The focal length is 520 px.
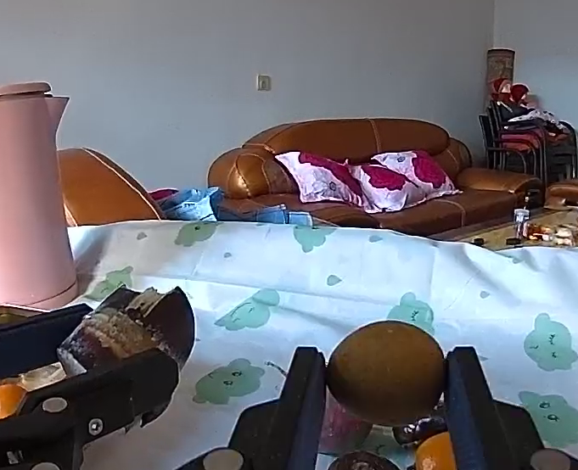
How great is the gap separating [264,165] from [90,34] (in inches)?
46.54

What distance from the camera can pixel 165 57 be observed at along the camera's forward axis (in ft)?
8.88

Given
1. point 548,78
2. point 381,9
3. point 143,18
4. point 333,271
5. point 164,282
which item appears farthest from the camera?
point 548,78

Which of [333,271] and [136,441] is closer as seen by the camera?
[136,441]

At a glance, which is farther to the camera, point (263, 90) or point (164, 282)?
point (263, 90)

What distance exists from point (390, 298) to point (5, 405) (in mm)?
331

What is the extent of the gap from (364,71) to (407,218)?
4.662 feet

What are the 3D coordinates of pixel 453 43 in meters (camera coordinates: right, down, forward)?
(1.353, -1.633, 4.051)

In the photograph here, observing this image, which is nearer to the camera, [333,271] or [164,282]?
[333,271]

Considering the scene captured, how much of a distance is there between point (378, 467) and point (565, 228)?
200.2 centimetres

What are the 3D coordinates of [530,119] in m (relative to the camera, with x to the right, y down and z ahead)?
(1.910, -0.941, 3.790)

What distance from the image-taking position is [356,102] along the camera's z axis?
3.54 m

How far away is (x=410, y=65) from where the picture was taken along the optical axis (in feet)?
12.43

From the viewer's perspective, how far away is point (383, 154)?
324.5 cm

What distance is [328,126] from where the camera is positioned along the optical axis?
3182mm

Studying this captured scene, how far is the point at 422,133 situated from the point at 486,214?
917 mm

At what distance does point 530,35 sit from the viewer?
4076 mm

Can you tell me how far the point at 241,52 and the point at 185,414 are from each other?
292.8cm

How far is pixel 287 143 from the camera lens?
2.96 meters

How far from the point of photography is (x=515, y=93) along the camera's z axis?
3995 mm

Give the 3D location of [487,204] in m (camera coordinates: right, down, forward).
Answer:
(1.185, -0.181, 2.964)

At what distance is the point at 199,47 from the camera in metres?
2.81

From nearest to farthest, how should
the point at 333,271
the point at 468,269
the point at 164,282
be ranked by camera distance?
the point at 468,269 → the point at 333,271 → the point at 164,282
